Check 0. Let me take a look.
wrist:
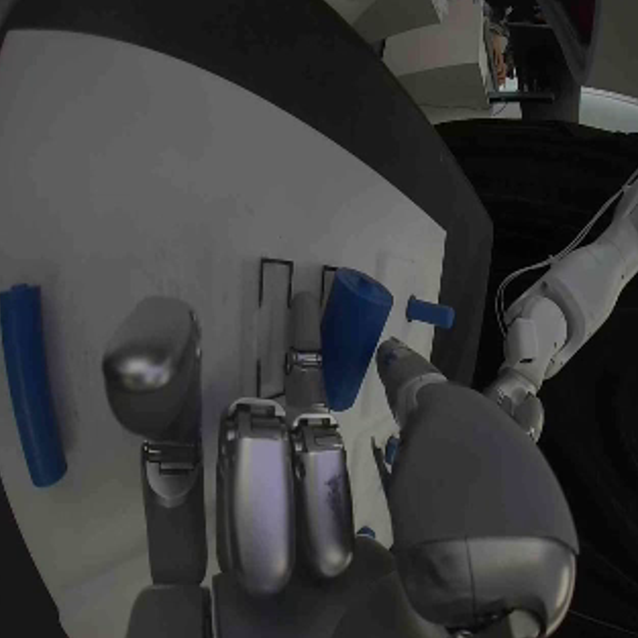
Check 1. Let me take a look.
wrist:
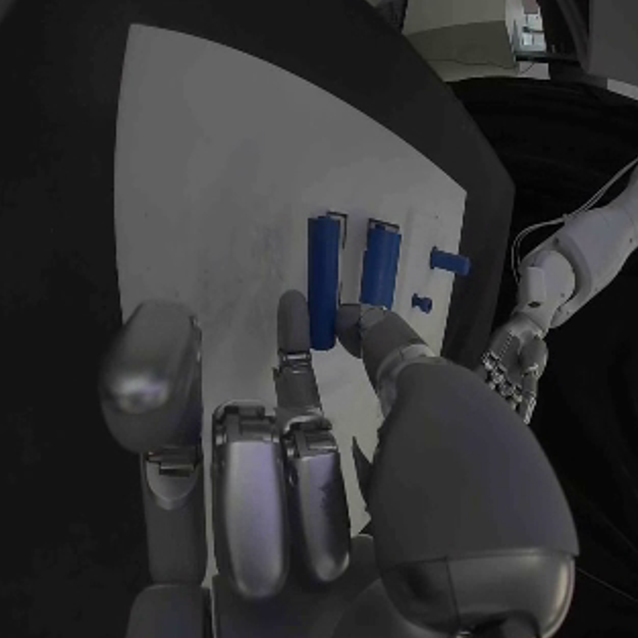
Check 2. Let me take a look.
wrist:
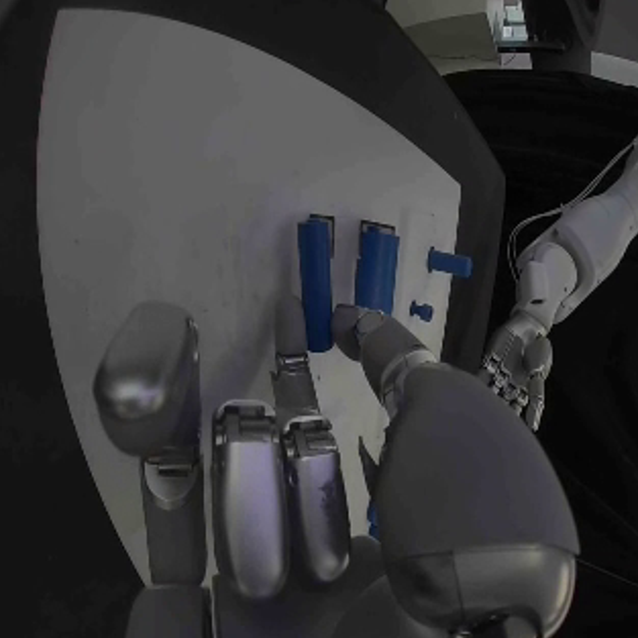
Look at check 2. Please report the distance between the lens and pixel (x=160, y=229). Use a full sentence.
The z-distance from the camera to pixel (x=160, y=229) is 9.8 centimetres.
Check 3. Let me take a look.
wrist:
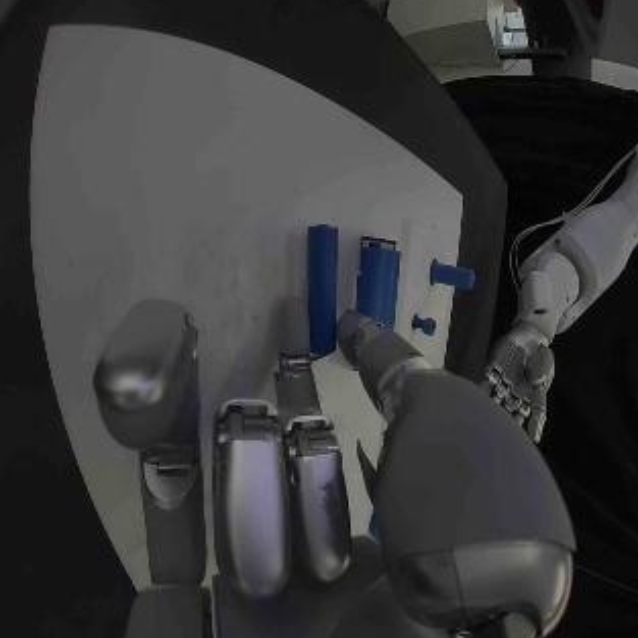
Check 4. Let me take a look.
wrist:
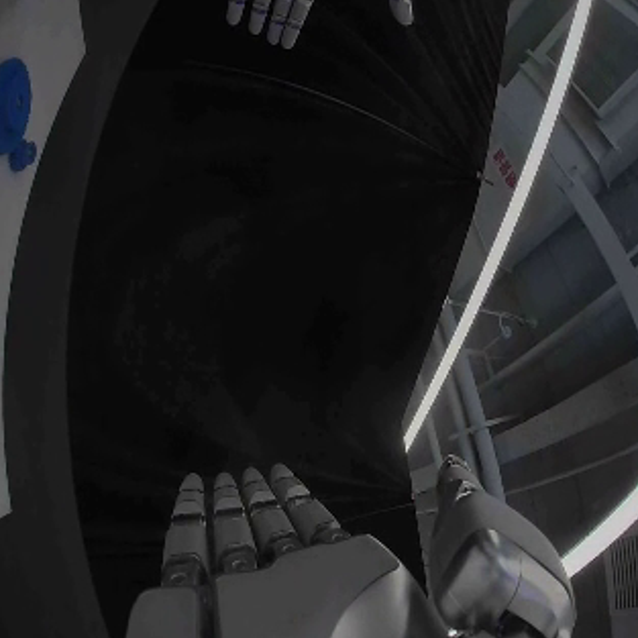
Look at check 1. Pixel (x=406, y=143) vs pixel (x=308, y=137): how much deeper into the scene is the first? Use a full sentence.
Taking pixel (x=308, y=137) as the reference, pixel (x=406, y=143) is farther away by 6.8 centimetres.
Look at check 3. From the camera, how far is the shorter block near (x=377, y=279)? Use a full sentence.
The shorter block near (x=377, y=279) is at a depth of 15.8 centimetres.
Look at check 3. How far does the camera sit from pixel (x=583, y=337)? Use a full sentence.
The depth of pixel (x=583, y=337) is 63.9 centimetres.
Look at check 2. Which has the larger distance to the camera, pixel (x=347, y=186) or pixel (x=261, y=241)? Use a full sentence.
Seen from the camera, of pixel (x=347, y=186) and pixel (x=261, y=241) the further one is pixel (x=347, y=186).
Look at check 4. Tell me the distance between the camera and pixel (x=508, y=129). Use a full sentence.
From where the picture was taken, pixel (x=508, y=129) is about 183.4 centimetres away.
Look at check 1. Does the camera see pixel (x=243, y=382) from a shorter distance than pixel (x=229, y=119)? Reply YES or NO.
NO
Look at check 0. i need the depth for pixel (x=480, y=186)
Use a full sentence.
The camera is separated from pixel (x=480, y=186) by 120.5 centimetres.
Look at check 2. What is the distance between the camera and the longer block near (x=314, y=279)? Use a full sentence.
The camera is separated from the longer block near (x=314, y=279) by 13.6 centimetres.
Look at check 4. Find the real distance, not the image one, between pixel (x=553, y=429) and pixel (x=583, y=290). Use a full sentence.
A string stretched from pixel (x=553, y=429) to pixel (x=583, y=290) would measure 101.1 centimetres.
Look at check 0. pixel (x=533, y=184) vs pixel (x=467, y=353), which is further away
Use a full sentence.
For pixel (x=533, y=184) versus pixel (x=467, y=353), the deeper object is pixel (x=533, y=184).
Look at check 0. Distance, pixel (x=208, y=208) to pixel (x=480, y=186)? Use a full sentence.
Pixel (x=480, y=186) lies at a distance from pixel (x=208, y=208) of about 147.5 centimetres.
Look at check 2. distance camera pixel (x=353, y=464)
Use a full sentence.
Pixel (x=353, y=464) lies at roughly 22.3 centimetres from the camera.
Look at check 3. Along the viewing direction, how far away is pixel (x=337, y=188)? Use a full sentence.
Judging by eye, pixel (x=337, y=188) is 16.1 centimetres from the camera.
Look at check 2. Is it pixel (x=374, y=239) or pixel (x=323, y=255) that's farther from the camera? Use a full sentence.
Of pixel (x=374, y=239) and pixel (x=323, y=255), the one with the larger depth is pixel (x=374, y=239).
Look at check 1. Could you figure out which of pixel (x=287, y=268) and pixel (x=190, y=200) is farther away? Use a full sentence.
Between pixel (x=287, y=268) and pixel (x=190, y=200), the greater distance from the camera belongs to pixel (x=287, y=268).
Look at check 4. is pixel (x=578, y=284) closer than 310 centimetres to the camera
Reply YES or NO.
YES
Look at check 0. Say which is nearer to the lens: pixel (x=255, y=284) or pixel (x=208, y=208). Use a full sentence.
Of pixel (x=255, y=284) and pixel (x=208, y=208), the one in front from the camera's view is pixel (x=208, y=208).
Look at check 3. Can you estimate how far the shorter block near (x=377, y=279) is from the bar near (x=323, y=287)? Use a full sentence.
Taking depth into account, the bar near (x=323, y=287) and the shorter block near (x=377, y=279) are 3.7 centimetres apart.
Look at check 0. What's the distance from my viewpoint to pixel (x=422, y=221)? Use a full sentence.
The z-distance from the camera to pixel (x=422, y=221) is 26.9 centimetres.
